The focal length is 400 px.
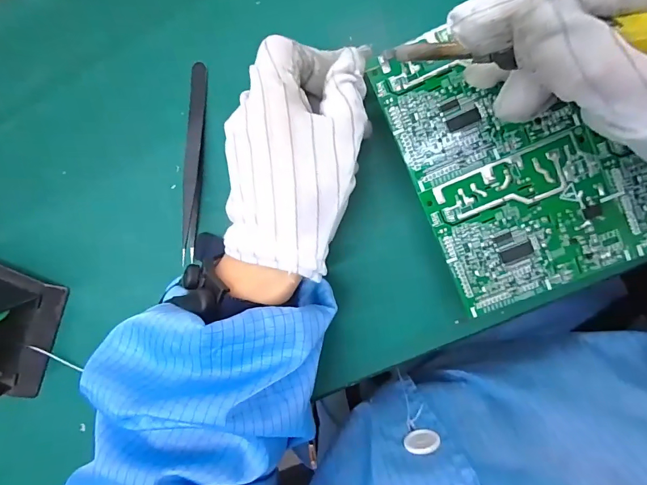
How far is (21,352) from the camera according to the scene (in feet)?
0.91

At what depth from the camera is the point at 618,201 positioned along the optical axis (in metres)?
0.24

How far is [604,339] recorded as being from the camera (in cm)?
26.3

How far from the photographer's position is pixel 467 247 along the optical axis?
0.25 metres

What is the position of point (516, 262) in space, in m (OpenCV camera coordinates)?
(0.114, 0.012, 0.246)

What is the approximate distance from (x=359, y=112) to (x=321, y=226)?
0.204 feet

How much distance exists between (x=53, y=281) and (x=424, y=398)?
0.27 metres

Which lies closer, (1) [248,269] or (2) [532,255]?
(1) [248,269]

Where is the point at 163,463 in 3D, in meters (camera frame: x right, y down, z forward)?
(-0.084, 0.116, 0.204)

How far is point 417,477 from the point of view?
0.672 feet

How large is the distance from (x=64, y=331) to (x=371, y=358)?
230 mm

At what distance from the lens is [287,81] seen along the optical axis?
19.2 cm

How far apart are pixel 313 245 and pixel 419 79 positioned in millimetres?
119

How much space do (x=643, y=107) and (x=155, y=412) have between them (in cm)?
24.2

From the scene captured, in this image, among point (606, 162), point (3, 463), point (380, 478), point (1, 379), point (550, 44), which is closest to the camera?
point (550, 44)

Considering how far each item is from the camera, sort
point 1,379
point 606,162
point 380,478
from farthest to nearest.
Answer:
1. point 1,379
2. point 606,162
3. point 380,478

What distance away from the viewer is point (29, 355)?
0.925 feet

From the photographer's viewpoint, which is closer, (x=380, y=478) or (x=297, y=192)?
(x=297, y=192)

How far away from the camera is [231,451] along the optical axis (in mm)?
221

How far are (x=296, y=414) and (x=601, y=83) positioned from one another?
0.663 feet

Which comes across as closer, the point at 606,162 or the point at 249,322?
the point at 249,322

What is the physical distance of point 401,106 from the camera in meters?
0.24

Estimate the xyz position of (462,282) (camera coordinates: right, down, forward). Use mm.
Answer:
(84, 24, 249)
